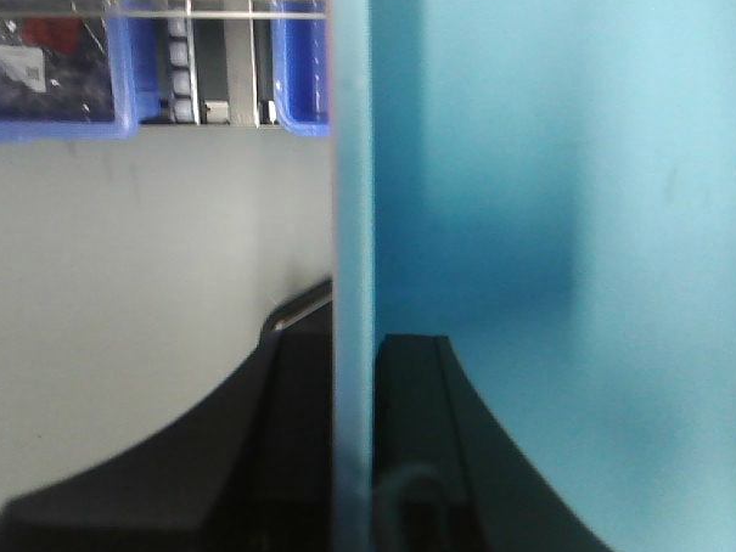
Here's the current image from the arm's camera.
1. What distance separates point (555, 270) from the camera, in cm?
Depth: 16.2cm.
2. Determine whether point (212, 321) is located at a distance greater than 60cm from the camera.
Yes
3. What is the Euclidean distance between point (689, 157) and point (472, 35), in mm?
About 66mm.
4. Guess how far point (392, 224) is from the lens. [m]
Close to 0.163m.
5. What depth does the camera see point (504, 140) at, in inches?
The depth is 6.1in.
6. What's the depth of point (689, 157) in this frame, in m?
That's 0.161m.
